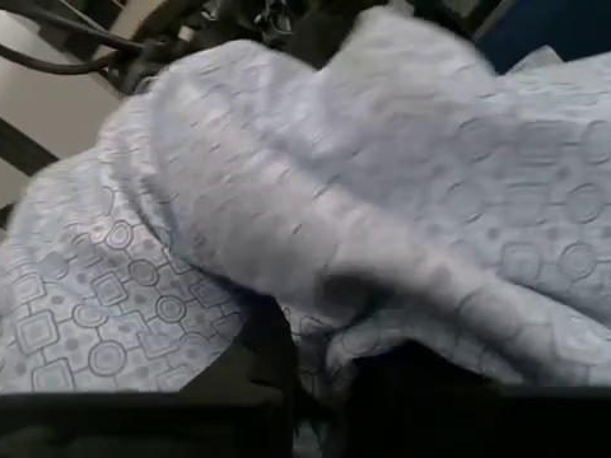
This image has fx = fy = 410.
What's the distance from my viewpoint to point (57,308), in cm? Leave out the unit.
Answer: 8.7
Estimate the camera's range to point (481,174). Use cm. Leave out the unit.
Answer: 8.4
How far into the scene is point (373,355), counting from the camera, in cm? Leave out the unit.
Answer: 7.1
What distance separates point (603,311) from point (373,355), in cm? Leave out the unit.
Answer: 4.3
